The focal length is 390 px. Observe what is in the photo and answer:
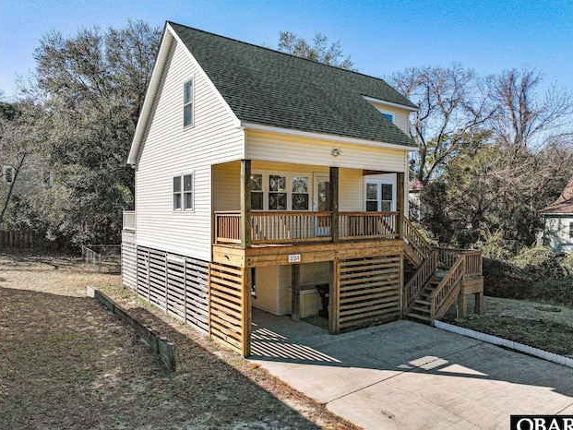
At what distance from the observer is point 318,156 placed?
1072 centimetres

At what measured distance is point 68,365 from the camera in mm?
8358

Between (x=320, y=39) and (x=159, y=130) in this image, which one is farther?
(x=320, y=39)

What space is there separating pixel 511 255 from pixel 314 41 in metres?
22.2

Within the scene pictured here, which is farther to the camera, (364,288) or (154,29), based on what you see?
(154,29)

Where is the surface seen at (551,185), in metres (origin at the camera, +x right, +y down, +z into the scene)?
(16.54, -1.88, 24.43)

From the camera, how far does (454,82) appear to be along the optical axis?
27.7 meters

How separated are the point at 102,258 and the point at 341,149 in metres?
18.9

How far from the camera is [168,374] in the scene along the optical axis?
8075mm

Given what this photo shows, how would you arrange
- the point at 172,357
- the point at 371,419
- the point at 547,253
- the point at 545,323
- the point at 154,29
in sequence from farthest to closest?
the point at 154,29 > the point at 547,253 > the point at 545,323 > the point at 172,357 > the point at 371,419

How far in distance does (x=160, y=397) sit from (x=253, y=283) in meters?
7.71

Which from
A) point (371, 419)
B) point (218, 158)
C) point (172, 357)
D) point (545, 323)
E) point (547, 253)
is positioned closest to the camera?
point (371, 419)

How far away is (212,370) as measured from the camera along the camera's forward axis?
8534 mm

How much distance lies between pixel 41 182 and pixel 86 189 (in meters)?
5.11

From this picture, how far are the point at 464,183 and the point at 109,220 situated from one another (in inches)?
824

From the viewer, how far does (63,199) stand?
64.0 feet

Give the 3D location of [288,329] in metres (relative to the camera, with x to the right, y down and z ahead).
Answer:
(0.05, 3.49, 11.85)

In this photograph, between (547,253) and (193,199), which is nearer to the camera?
(193,199)

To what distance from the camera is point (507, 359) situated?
9.35 metres

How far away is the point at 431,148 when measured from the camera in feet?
96.7

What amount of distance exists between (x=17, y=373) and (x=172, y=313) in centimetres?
567

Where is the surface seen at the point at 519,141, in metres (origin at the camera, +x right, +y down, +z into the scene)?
(14.58, -4.58, 24.41)

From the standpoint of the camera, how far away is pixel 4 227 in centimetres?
2744
